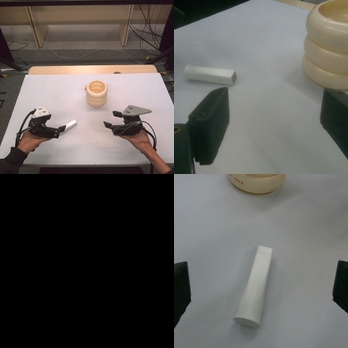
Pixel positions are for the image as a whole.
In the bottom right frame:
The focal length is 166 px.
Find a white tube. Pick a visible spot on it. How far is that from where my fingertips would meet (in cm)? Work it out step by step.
Where the fingertips would meet: at (263, 267), depth ~ 11.4 cm
White tube: at (255, 287), depth ~ 17.5 cm
Ahead = object depth - fingertip depth = 17.5 - 11.4 = 6.1 cm
Right of the fingertips ~ -0.3 cm
Down from the fingertips ~ 2.5 cm
Total distance = sqrt(ahead**2 + right**2 + down**2) = sqrt(6.1**2 + (-0.3)**2 + 2.5**2) = 6.6 cm
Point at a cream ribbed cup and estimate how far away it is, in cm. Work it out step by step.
Location: (257, 179)
Edges: (229, 179), (284, 179)
Span in the image = 284 - 229 = 55 px
True span ~ 9.2 cm
Depth = focal length * true span / span in the image = 166 * 9.2 / 55 = 27.8 cm
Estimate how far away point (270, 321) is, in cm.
17.9
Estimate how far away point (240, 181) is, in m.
0.267
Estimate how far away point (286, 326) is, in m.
0.178
